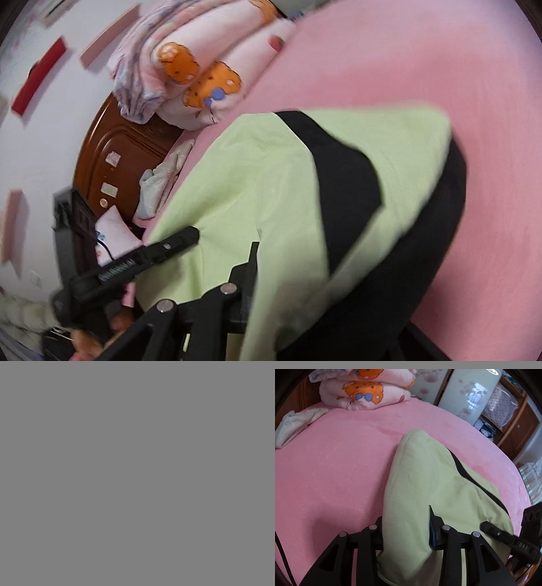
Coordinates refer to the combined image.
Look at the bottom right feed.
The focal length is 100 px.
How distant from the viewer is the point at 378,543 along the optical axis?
0.211 feet

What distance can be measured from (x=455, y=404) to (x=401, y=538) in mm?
1841

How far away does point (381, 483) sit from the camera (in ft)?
0.56

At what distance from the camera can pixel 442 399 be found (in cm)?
118.8

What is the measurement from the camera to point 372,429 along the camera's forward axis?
26.1 centimetres

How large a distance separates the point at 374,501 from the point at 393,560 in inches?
4.04

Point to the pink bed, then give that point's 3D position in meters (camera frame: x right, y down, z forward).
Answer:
(333, 469), at (-0.140, -0.024, 0.157)

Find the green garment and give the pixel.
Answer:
(417, 494)

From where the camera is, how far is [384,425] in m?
0.29

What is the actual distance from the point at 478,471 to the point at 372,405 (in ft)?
1.68

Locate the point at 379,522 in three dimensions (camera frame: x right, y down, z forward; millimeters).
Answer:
(-25, 35, 84)

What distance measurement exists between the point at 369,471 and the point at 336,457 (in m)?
0.09

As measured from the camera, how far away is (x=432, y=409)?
0.67m

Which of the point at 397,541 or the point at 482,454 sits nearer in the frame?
the point at 397,541

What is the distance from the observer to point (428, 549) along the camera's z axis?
6.8 centimetres

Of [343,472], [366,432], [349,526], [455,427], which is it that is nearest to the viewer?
[349,526]

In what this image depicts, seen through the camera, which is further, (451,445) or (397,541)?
(451,445)

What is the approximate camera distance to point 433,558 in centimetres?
6.7

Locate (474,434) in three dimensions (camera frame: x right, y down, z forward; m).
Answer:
(0.515, -0.368, 0.616)
